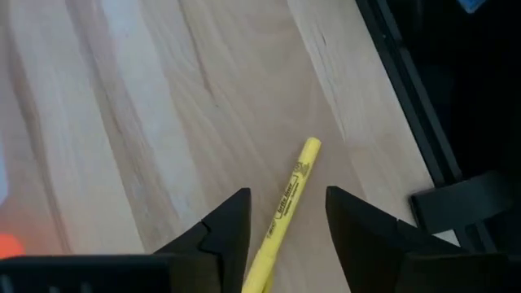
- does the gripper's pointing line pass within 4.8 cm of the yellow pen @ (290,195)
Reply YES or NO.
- YES
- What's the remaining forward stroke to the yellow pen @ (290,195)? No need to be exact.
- 4 cm more.
